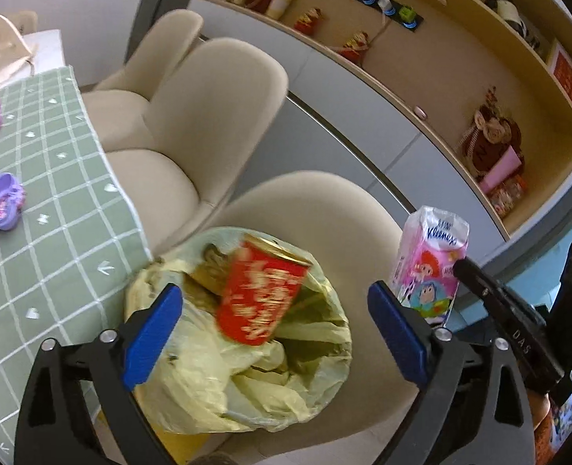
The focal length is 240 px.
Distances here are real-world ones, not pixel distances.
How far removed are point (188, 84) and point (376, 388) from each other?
0.827 meters

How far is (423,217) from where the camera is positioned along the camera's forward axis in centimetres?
17.3

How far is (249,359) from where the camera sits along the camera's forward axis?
0.565 ft

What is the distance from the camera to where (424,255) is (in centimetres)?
17.8

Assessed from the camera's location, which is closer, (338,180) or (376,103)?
(338,180)

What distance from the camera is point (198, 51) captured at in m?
0.531

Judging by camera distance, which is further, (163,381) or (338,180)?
(338,180)

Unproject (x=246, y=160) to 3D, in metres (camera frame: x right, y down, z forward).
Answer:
(-0.095, -0.173, 0.559)

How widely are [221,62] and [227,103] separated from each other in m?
0.135

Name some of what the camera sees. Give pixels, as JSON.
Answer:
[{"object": "red cup", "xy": [262, 293]}]

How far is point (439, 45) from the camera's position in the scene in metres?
0.549

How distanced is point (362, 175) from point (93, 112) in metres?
1.059

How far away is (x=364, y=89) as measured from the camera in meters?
0.585

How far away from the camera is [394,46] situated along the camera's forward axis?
653 millimetres

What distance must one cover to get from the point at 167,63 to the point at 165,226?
0.647m

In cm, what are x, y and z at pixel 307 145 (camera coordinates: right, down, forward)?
(7.3, -29.1, 77.3)

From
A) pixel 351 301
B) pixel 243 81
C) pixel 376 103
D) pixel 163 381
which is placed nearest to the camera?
pixel 163 381

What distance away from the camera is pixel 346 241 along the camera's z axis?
290 millimetres
